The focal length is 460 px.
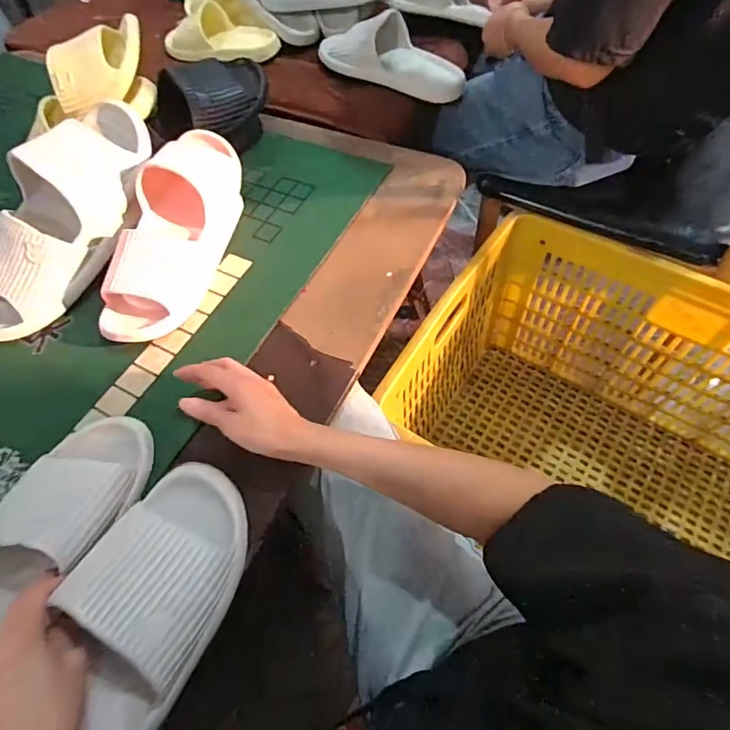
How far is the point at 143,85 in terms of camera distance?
64.0 centimetres

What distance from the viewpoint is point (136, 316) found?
0.564 m

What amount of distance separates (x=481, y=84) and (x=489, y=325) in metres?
0.464

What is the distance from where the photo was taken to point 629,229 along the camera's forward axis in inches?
27.89

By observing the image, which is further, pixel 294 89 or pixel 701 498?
pixel 701 498

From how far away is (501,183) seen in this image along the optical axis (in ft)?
2.499

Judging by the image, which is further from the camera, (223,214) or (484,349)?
(484,349)

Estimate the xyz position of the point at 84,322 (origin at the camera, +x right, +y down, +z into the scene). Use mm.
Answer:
(-345, -53, 577)

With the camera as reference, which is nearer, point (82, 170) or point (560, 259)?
point (82, 170)

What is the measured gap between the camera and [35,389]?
0.525 meters

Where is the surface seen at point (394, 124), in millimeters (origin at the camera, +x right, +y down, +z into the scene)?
(49, -393, 733)

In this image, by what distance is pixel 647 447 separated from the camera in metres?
0.935

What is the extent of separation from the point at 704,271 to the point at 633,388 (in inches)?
12.30

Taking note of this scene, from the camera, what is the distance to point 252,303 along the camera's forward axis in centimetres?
60.1

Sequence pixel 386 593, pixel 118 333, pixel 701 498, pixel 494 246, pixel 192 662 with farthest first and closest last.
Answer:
pixel 701 498 → pixel 494 246 → pixel 118 333 → pixel 386 593 → pixel 192 662

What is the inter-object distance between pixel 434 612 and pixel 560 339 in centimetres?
65.3

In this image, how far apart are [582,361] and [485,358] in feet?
0.698

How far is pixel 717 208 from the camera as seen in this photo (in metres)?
0.844

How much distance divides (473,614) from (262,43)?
0.984 meters

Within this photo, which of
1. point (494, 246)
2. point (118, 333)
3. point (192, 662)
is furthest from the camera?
point (494, 246)

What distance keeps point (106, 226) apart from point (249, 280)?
0.639 ft

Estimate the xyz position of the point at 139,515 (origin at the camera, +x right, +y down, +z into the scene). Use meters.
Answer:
(-0.192, 0.127, 0.403)

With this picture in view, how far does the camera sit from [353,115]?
0.742m
